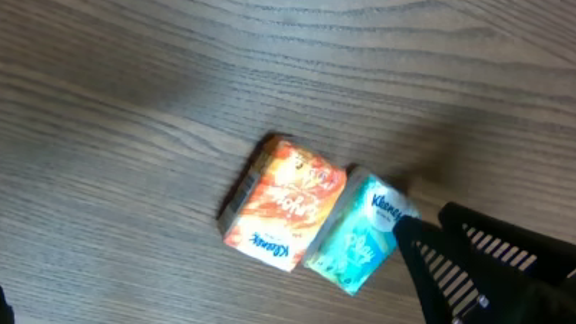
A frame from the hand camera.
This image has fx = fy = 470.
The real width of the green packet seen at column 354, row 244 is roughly 1.8 in.
